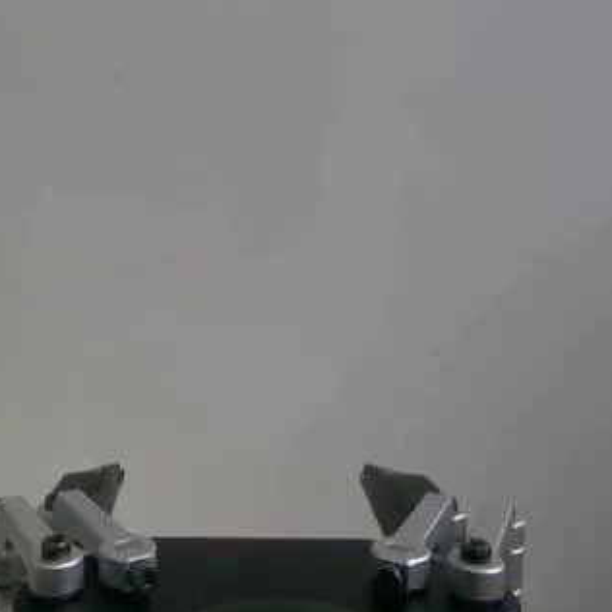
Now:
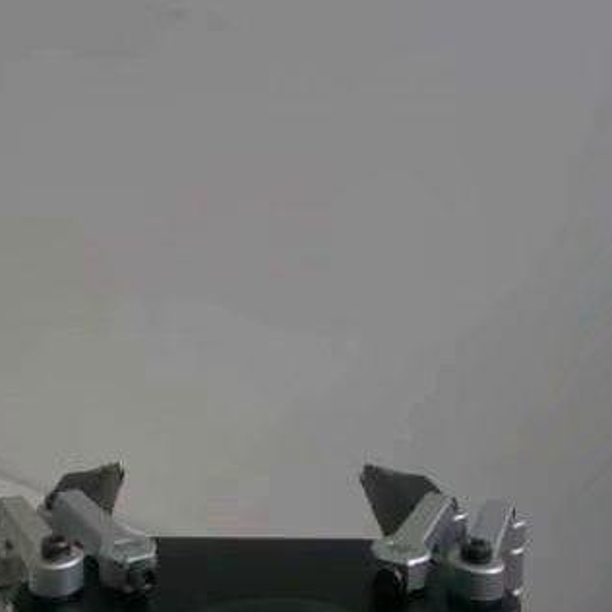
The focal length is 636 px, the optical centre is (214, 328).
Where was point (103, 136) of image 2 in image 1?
[63, 193]
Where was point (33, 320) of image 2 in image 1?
[11, 371]
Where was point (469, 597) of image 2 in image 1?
on the gripper
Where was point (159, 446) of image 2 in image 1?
[141, 481]
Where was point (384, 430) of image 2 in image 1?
[349, 449]
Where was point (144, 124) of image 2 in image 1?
[101, 179]
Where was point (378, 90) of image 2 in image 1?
[316, 135]
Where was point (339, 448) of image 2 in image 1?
[309, 468]
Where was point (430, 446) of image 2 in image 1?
[393, 460]
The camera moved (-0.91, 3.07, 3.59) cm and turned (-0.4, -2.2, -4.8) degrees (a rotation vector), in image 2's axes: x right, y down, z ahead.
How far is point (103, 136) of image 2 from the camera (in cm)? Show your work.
Same point in image 1: (63, 193)
Lens distortion: small
Corrected for the turn = (63, 193) rotated by (0.4, 2.2, 4.8) degrees = (100, 178)
Disparity in y = 178 − 136 = 42 px
Pixels from centre = 178 − 328 = -150 px
Depth = (focal length × move down − pixels from centre × move ahead) / disparity = (636 × 3.07 − (-150) × 3.59) / 42 = (1952.52 − (-538.5)) / 42 = 2491.02 / 42 = 59.3 cm
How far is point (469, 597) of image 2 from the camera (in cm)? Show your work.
Same point in image 1: it moves with the camera, so can't triangulate
Depth ≈ 14.6 cm
